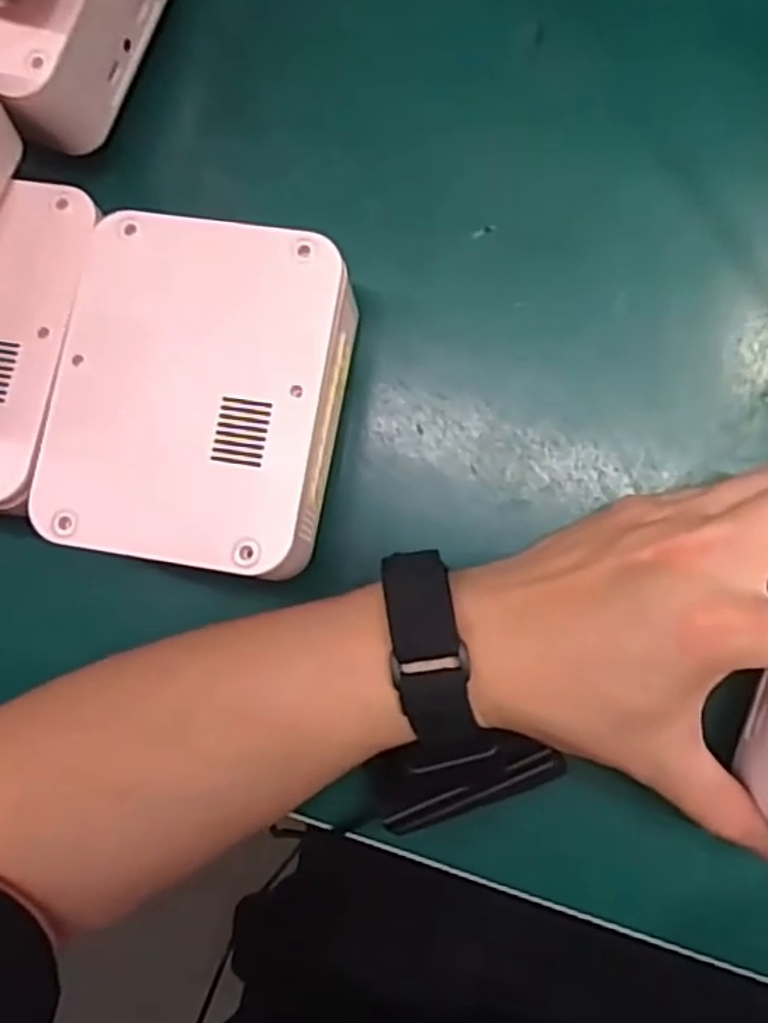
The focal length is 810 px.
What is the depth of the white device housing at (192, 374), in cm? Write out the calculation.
Edge pixels: (230, 222), (162, 562)
Real span: about 13.5 cm
Span in pixels = sqrt((230 - 162)^2 + (562 - 222)^2) = 347 px
Distance = focal length * real span / span in pixels = 810 * 13.5 / 347 = 31.5 cm
